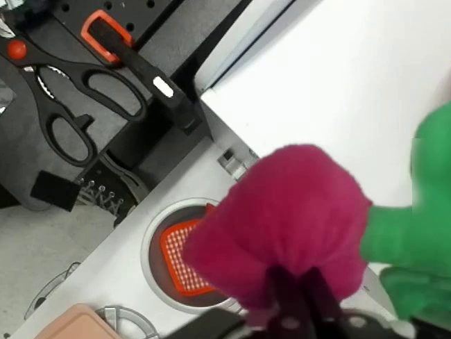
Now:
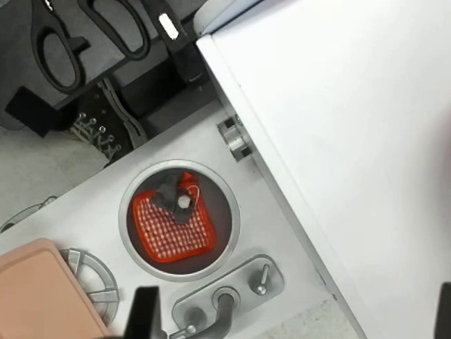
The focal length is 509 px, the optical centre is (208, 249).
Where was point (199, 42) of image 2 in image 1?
[203, 95]
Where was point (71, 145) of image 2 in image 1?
[73, 211]
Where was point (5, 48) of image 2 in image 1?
[18, 141]
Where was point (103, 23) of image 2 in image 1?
[102, 97]
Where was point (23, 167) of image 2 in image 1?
[32, 243]
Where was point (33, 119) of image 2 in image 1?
[57, 196]
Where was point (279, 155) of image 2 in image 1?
hidden
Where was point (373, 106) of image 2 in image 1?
[367, 112]
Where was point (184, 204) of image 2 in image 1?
hidden
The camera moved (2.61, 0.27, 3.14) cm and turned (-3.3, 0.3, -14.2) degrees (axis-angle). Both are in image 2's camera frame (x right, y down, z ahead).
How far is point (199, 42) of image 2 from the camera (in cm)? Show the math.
Match in image 1: (203, 95)
Lens distortion: small
With the camera's turn undone = (203, 95) rotated by (3.3, -0.3, 14.2) degrees = (243, 66)
Shift in x = 243 - 199 = 44 px
Pixels from centre = 243 - 208 = 35 px
Depth = (focal length * move right - pixels from centre * move ahead) / shift = (509 * 2.61 - 35 * 3.14) / 44 = (1328.49 - 109.9) / 44 = 1218.59 / 44 = 27.7 cm
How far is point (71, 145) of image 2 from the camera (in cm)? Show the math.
Match in image 1: (73, 211)
Lens distortion: small
With the camera's turn undone = (73, 211) rotated by (3.3, -0.3, 14.2) degrees = (86, 149)
Shift in x = 86 - 71 = 15 px
Pixels from centre = 86 - 208 = -122 px
Depth = (focal length * move right - pixels from centre * move ahead) / shift = (509 * 2.61 - (-122) * 3.14) / 15 = (1328.49 - (-383.08)) / 15 = 1711.57 / 15 = 114.1 cm
